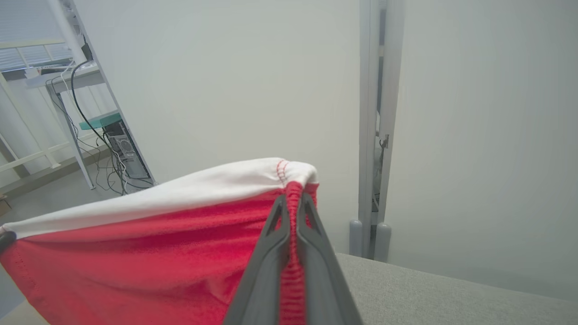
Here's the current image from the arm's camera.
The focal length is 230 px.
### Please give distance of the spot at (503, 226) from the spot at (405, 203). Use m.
Roughly 0.196 meters in a straight line.

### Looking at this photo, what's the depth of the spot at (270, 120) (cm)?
I'd say 61.6 centimeters.

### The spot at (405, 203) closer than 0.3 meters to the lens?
no

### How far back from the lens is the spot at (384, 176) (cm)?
About 54.8 centimeters.

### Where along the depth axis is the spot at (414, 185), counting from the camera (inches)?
Around 20.5 inches.

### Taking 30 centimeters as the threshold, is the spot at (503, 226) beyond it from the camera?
yes

